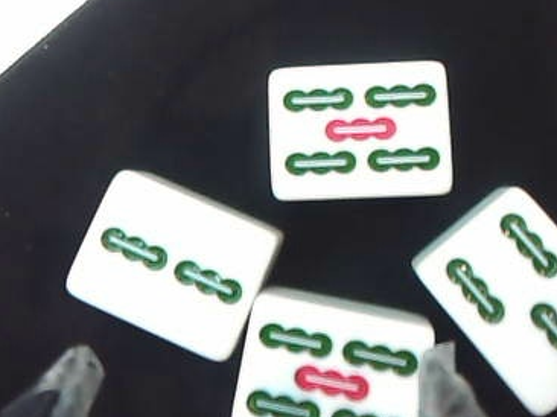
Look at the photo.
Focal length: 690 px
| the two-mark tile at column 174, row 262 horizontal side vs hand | left |
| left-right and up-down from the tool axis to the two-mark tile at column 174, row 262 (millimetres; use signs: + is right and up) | (-25, -34) |
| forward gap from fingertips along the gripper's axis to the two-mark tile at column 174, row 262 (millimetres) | 63 |
